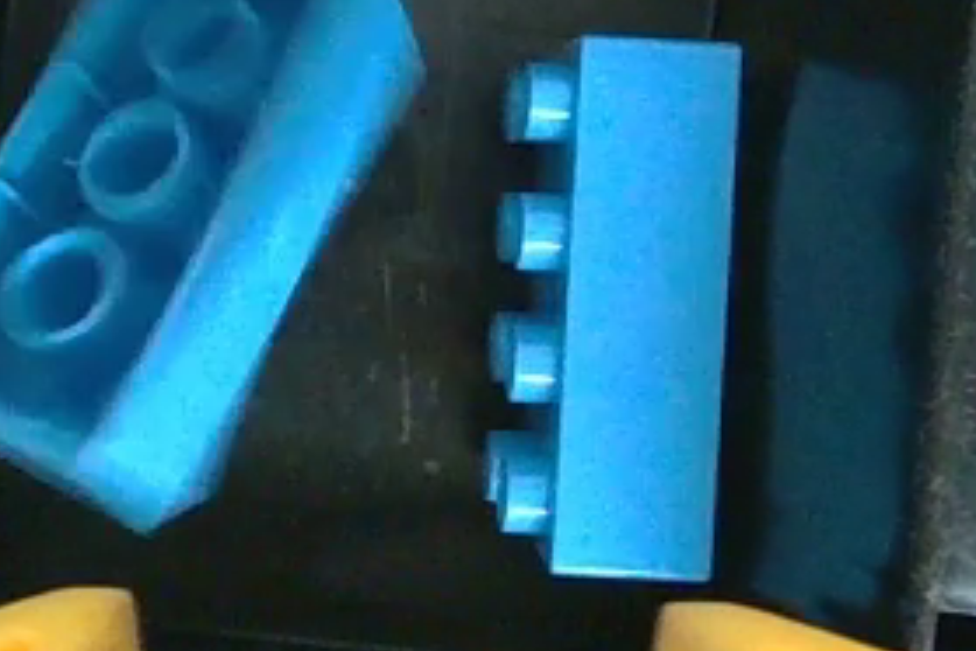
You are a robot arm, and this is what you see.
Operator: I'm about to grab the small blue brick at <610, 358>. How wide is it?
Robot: 0.023 m
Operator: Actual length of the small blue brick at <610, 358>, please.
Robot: 0.062 m
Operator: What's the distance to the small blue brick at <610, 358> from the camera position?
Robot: 0.159 m
